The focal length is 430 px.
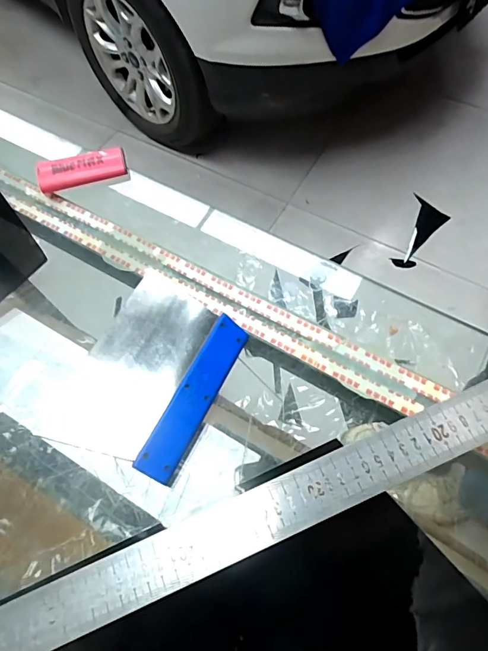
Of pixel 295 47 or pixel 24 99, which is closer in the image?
pixel 295 47

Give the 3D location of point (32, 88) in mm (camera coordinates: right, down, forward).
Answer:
(-956, -1071, 1932)

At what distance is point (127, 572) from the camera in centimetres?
29.5

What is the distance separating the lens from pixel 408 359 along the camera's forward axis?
1.310 meters

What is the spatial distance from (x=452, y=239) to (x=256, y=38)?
894mm

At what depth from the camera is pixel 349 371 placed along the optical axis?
1.178 feet

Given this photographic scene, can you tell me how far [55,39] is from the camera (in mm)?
2232

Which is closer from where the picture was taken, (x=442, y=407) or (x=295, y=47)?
(x=442, y=407)

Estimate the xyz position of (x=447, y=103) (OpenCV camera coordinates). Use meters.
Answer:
(0.873, -0.952, 1.837)

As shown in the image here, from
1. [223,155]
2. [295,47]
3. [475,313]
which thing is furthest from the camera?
[223,155]

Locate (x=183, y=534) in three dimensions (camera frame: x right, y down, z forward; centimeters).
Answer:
(-4.3, 14.7, 30.2)

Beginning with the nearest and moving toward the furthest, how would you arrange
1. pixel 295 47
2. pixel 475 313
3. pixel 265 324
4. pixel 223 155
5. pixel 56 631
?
1. pixel 56 631
2. pixel 265 324
3. pixel 295 47
4. pixel 475 313
5. pixel 223 155

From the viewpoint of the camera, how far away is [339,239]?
1.498 meters

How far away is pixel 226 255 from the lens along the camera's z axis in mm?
1443

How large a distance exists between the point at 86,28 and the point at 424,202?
1.362m

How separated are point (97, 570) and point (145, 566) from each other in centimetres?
3.4

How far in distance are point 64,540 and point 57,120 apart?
4.863 feet

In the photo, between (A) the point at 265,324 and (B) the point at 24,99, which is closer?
(A) the point at 265,324

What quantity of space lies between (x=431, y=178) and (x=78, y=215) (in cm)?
152.6

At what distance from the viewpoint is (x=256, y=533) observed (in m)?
0.298

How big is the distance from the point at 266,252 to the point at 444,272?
592mm

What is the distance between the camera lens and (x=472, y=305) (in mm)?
1311

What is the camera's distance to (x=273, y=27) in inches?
44.45
